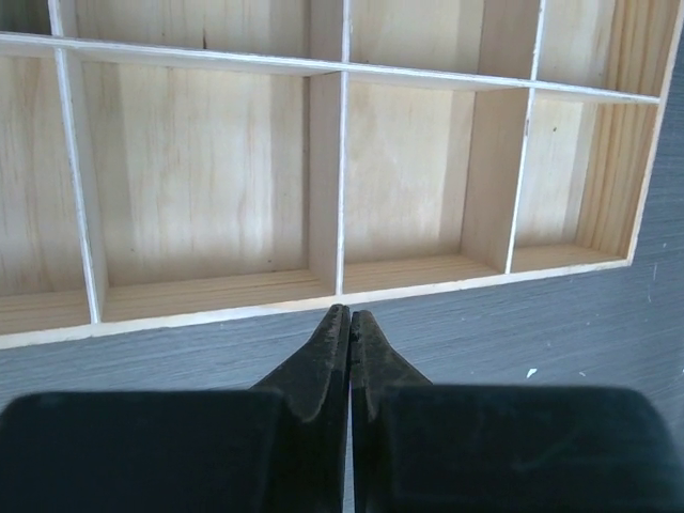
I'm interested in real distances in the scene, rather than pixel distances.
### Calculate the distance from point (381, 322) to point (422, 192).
approximately 8.9 cm

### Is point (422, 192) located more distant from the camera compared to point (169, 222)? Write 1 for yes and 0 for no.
1

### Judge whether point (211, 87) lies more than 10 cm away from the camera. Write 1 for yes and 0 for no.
1

